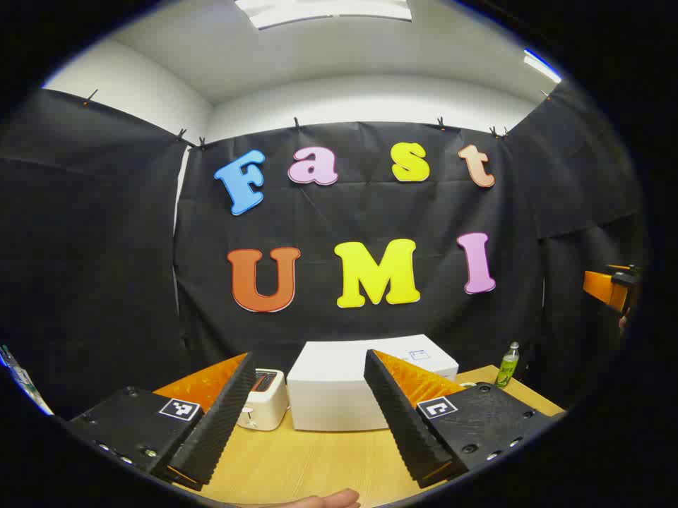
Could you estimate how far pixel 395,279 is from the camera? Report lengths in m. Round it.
Roughly 0.84 metres
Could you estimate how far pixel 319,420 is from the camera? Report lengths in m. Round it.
Roughly 0.39 metres
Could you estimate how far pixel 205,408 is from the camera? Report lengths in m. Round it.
Roughly 0.06 metres
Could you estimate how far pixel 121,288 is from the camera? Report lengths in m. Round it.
Roughly 0.52 metres
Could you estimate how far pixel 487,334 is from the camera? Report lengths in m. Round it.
Roughly 0.76 metres
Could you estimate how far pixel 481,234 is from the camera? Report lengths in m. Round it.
Roughly 0.84 metres
